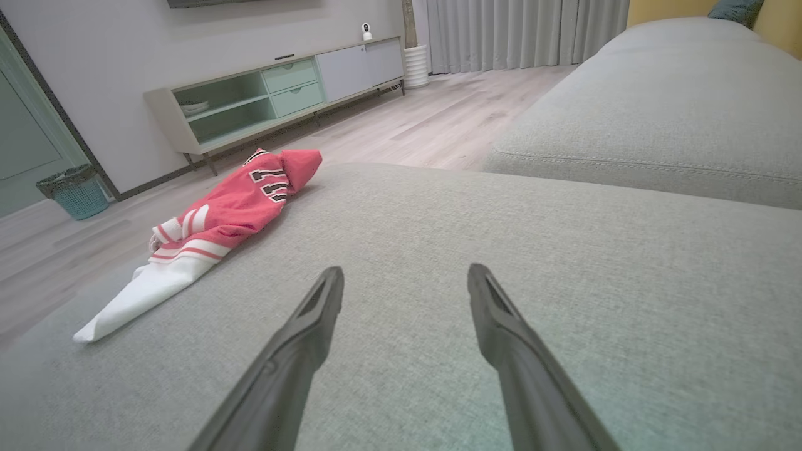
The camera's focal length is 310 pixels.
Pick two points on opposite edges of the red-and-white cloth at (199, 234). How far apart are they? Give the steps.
Physical size ~ 25.5 cm
Endpoints: (111, 300), (314, 150)
Apparent size = sqrt((314 - 111)**2 + (300 - 150)**2) = 252 px
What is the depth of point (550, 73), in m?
2.710
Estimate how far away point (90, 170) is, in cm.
163.3
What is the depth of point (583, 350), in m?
0.143
